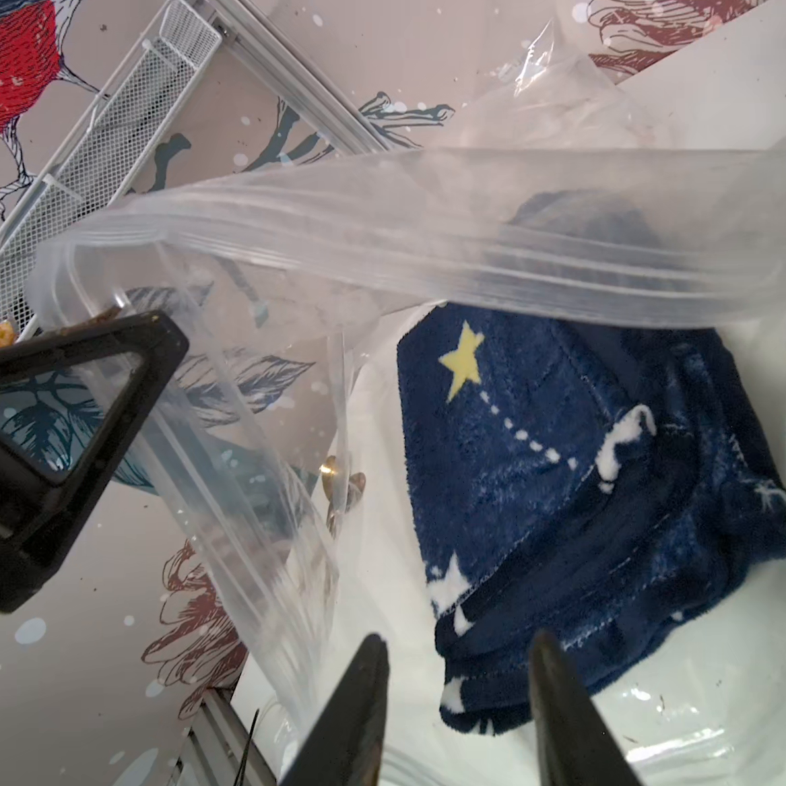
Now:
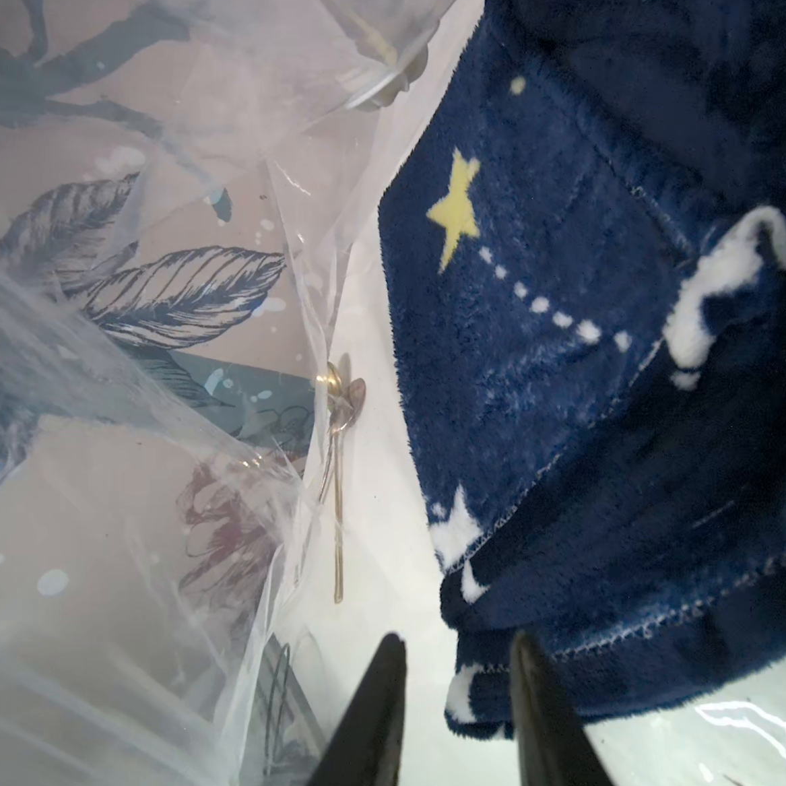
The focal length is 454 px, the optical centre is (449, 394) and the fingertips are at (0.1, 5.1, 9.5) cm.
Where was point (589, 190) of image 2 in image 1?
[556, 371]
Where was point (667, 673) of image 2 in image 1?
[592, 666]
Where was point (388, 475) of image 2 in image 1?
[380, 550]
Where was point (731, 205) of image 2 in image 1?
[631, 398]
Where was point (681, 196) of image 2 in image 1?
[607, 387]
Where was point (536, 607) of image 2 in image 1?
[509, 633]
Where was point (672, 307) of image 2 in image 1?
[600, 447]
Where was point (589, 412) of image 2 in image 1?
[550, 505]
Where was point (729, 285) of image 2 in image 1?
[627, 439]
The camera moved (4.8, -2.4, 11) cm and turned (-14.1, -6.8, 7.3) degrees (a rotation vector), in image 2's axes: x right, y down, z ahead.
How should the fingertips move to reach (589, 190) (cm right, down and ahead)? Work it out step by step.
Match in image 1: (556, 371)
Lens distortion: small, but non-square pixels can throw off triangulation
Depth by eye ~ 20.6 cm
Right of the camera ~ 6.3 cm
Down from the camera ~ -8.6 cm
From the fingertips = (right, down, depth) - fingertips = (6.3, -8.6, 20.6) - (0.1, 5.1, 9.5) = (6.2, -13.7, 11.1) cm
Would the fingertips close on that exact spot? no
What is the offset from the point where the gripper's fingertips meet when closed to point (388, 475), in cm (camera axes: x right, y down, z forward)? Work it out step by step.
Match in image 1: (380, 550)
Lens distortion: small
With the camera's turn undone = (380, 550) rotated by (14.1, 6.8, -7.3) degrees = (449, 436)
Parallax in x = 449 - 388 = 61 px
Pixels from centre = 449 - 449 = 0 px
Depth = (focal length * move right - pixels from centre * move ahead) / parallax = (454 * 4.8 - 0 * 11) / 61 = (2179.2 - 0) / 61 = 2179.2 / 61 = 35.7 cm
Right of the camera ~ -4.9 cm
Down from the camera ~ 6.0 cm
From the fingertips = (right, down, depth) - fingertips = (-4.9, 6.0, 35.7) - (0.1, 5.1, 9.5) = (-5.0, 0.9, 26.2) cm
Would the fingertips close on that exact spot? no
